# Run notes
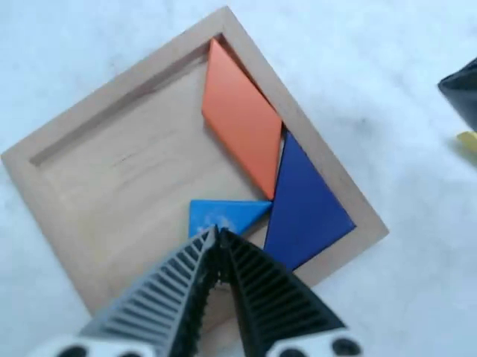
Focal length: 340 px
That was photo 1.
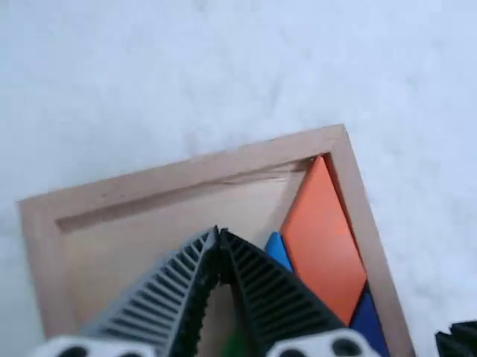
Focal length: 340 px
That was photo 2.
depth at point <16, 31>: 135 millimeters
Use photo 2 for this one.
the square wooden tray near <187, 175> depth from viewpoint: 125 millimeters
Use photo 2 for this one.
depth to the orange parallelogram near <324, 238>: 123 millimeters
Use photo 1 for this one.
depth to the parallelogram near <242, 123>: 143 millimeters
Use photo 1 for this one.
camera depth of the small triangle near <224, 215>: 139 millimeters
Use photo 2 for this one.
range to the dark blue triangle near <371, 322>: 120 millimeters
